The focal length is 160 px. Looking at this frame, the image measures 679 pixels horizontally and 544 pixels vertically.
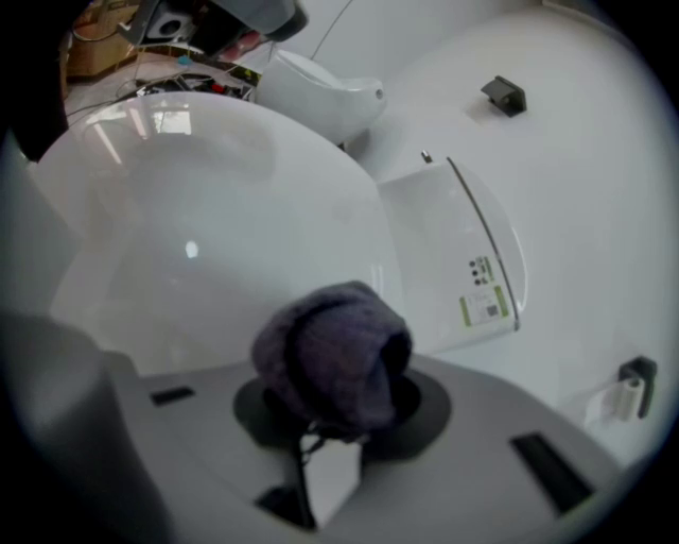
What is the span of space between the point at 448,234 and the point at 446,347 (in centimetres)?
19.7

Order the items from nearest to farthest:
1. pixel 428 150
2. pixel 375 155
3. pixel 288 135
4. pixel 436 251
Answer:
pixel 288 135 → pixel 436 251 → pixel 428 150 → pixel 375 155

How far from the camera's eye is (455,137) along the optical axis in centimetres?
51.4

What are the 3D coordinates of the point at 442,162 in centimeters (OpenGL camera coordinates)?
(21.4, 22.7, -27.0)

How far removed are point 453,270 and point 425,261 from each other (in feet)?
0.168

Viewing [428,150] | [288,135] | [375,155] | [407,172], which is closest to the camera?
[288,135]

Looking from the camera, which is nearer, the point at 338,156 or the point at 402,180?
the point at 338,156

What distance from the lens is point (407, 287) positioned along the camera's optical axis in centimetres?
28.5

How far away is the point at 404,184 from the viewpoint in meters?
0.318

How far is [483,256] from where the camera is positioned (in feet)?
0.711

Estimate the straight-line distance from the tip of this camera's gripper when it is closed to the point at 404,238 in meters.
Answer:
0.263

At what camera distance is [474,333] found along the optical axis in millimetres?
196

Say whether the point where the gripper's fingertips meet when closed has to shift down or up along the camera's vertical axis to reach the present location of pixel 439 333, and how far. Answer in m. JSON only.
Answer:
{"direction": "down", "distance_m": 0.053}

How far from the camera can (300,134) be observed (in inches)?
7.37

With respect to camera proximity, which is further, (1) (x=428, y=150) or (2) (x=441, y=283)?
(1) (x=428, y=150)

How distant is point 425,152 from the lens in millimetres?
287

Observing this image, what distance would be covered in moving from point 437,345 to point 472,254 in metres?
0.165

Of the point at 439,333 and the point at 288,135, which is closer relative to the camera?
the point at 288,135

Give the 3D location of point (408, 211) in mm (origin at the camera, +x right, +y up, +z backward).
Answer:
(137, 117, -305)

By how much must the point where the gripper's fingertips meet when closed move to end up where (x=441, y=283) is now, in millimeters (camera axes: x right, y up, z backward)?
(180, 28, -146)

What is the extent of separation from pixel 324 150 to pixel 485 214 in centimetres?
29.2

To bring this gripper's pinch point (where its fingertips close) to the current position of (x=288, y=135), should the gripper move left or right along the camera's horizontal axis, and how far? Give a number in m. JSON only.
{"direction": "left", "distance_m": 0.064}

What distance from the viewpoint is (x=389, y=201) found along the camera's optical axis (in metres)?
0.333

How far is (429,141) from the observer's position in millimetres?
619

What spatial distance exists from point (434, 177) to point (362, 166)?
2.828 feet

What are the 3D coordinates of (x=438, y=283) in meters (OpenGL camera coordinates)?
(0.169, -0.025, -0.256)

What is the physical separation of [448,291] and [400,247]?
12.3cm
